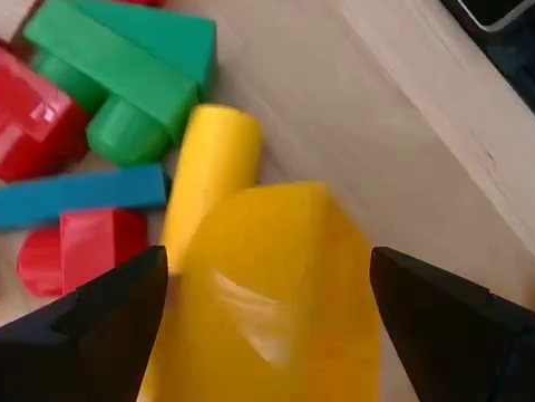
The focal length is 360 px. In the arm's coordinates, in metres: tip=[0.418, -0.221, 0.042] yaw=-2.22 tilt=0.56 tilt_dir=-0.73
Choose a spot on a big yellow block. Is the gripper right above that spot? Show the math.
Big yellow block: pixel (269, 296)
Where the gripper would land: (272, 267)
Offset right in the image: about -0.004 m
Offset up in the image: about -0.008 m
Image right, in the arm's axes = (cos(yaw), sin(yaw)) = (cos(-2.22), sin(-2.22)) = (-0.605, -0.797)
Image up, in the arm's axes = (-sin(yaw), cos(yaw)) = (0.797, -0.605)
Move = offset right * image right + offset up * image up = -0.004 * (-0.605, -0.797) + (-0.008) * (0.797, -0.605) = (-0.004, 0.008) m
Goal = tip + move = (0.418, -0.221) + (-0.004, 0.008) = (0.414, -0.213) m
Distance to move = sqrt((-0.004)^2 + 0.008^2) = 0.009 m
Lined up (within 0.02 m)? 0.009 < 0.02, so yes
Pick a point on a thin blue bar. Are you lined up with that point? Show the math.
Thin blue bar: pixel (62, 195)
Where the gripper would land: (272, 267)
Offset right in the image: about -0.071 m
Offset up in the image: about 0.024 m
Image right, in the arm's axes = (cos(yaw), sin(yaw)) = (cos(-2.22), sin(-2.22)) = (-0.605, -0.797)
Image up, in the arm's axes = (-sin(yaw), cos(yaw)) = (0.797, -0.605)
Move = offset right * image right + offset up * image up = -0.071 * (-0.605, -0.797) + 0.024 * (0.797, -0.605) = (0.062, 0.042) m
Goal = tip + move = (0.418, -0.221) + (0.062, 0.042) = (0.480, -0.179) m
Distance to move = sqrt(0.062^2 + 0.042^2) = 0.075 m
Lined up (within 0.02 m)? 0.075 >= 0.02, so no
